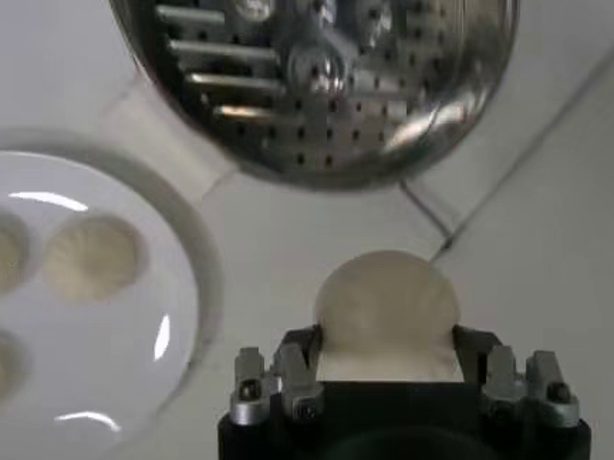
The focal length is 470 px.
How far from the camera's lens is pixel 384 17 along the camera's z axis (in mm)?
401

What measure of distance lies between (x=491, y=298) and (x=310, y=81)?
426 millimetres

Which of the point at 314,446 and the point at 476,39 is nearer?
the point at 314,446

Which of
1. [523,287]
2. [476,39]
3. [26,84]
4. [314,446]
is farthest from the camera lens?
[523,287]

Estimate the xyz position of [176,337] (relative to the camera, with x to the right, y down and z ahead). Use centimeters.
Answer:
(-14.4, 12.0, 54.5)

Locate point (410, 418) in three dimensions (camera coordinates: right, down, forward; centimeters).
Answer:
(3.3, 5.9, 14.4)

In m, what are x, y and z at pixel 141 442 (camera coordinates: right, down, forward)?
(-0.190, 0.247, 0.568)

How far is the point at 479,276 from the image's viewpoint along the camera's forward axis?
2.083ft

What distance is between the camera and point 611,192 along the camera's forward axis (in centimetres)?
64.6

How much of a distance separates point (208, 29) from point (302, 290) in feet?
1.050

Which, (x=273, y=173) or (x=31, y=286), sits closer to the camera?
(x=273, y=173)

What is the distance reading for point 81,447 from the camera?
55.2 cm

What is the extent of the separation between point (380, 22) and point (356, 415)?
1.159 ft

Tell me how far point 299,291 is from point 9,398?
31.9cm

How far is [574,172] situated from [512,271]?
17.9 cm

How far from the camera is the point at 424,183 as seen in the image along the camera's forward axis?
1.954 ft

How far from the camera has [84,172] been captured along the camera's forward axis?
48.3cm

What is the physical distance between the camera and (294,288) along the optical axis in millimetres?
579

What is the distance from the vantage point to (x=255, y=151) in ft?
1.315

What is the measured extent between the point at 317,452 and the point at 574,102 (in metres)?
0.678

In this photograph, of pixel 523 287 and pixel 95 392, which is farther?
pixel 523 287

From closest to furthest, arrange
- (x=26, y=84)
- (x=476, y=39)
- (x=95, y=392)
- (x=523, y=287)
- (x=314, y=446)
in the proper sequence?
(x=314, y=446) → (x=476, y=39) → (x=26, y=84) → (x=95, y=392) → (x=523, y=287)

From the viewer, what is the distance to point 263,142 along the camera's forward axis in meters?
0.401
